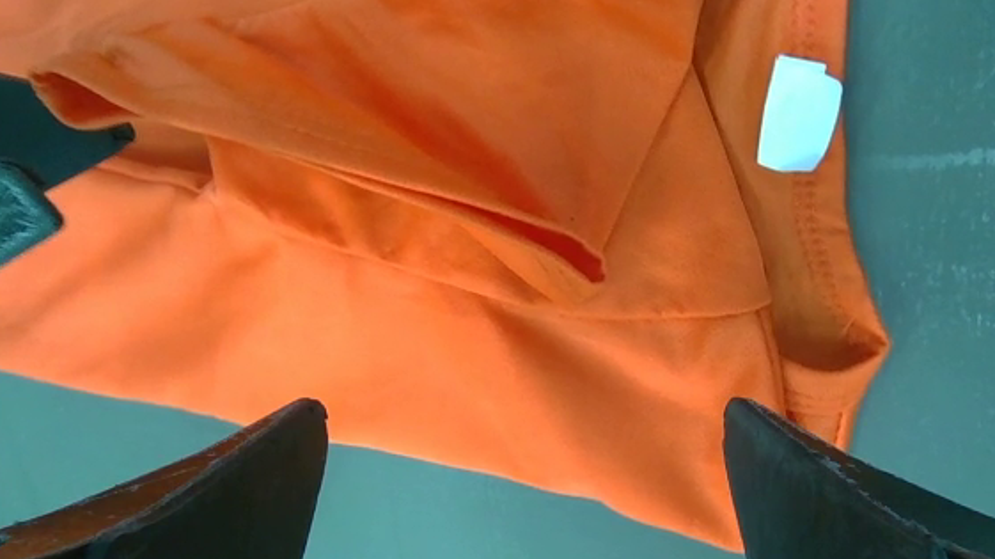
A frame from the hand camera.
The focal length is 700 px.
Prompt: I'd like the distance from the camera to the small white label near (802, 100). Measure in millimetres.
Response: 171 mm.

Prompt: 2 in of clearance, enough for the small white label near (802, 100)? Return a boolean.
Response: True

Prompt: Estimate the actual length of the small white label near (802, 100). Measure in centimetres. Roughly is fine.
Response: 3 cm.

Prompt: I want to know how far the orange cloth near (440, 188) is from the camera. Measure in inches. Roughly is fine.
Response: 7 in.

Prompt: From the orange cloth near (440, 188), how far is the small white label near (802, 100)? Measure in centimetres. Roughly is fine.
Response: 9 cm.

